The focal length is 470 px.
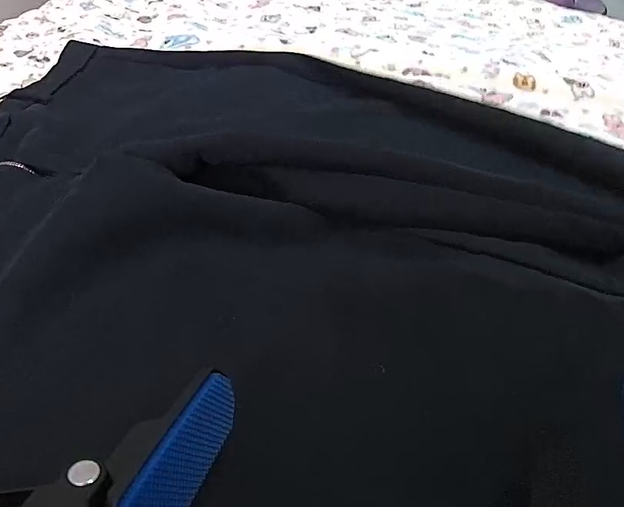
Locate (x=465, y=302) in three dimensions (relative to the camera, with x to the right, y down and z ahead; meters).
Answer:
(0.057, 0.019, 0.168)

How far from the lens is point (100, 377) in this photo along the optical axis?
0.140 meters

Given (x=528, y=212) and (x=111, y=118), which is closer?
(x=528, y=212)

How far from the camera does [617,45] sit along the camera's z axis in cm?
75.1

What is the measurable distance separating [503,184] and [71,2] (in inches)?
30.19

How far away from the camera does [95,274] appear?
0.579ft

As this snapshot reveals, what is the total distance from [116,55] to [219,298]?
37.9 cm

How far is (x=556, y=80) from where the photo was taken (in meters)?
0.417

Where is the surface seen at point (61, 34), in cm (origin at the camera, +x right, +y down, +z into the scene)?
(-36.3, -28.5, 53.6)

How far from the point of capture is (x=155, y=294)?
171 millimetres

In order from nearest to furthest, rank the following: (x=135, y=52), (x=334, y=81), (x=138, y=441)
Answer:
1. (x=138, y=441)
2. (x=334, y=81)
3. (x=135, y=52)

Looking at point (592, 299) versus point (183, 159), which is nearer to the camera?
point (592, 299)

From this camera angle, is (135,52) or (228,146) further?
(135,52)

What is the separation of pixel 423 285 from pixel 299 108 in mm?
185

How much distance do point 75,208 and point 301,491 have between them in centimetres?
14.5

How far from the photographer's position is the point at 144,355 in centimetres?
15.0

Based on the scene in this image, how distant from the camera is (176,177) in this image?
206 mm

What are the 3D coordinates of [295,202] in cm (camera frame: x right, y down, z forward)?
(-0.7, -2.2, 21.1)

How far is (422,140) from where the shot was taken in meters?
0.276

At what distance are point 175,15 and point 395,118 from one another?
20.00 inches

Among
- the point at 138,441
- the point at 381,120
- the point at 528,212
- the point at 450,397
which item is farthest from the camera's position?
the point at 381,120

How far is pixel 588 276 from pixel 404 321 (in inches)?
3.83

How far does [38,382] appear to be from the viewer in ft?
0.434
